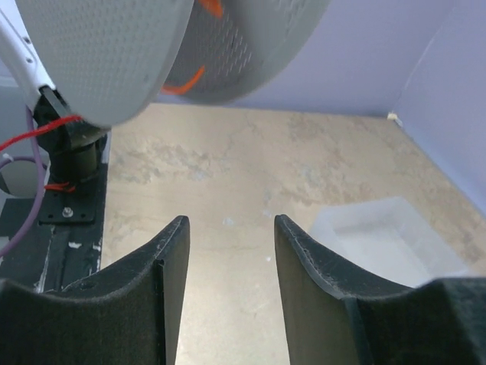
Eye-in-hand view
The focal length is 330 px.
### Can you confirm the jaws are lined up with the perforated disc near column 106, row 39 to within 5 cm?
No.

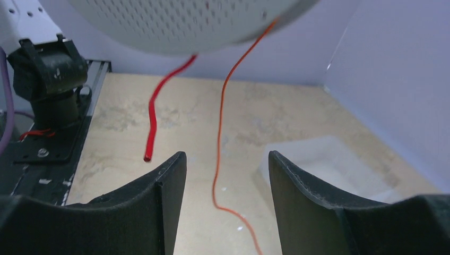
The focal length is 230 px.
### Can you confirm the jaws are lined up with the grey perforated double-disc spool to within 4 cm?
No.

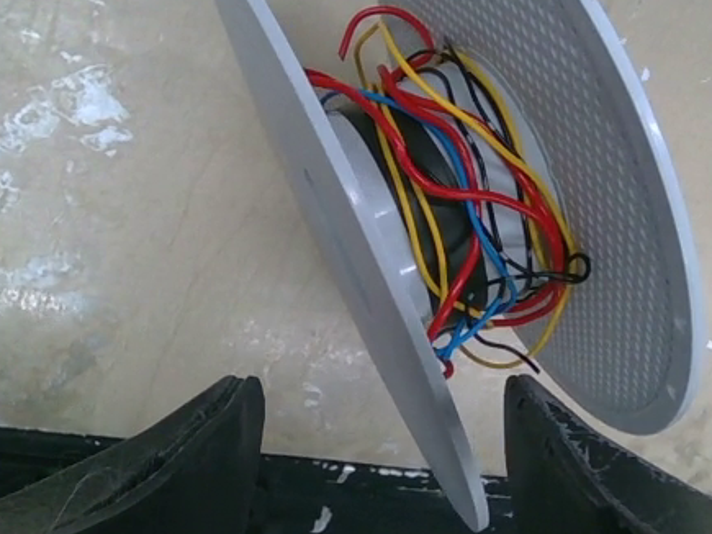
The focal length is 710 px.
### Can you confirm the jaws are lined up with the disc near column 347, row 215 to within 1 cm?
No.

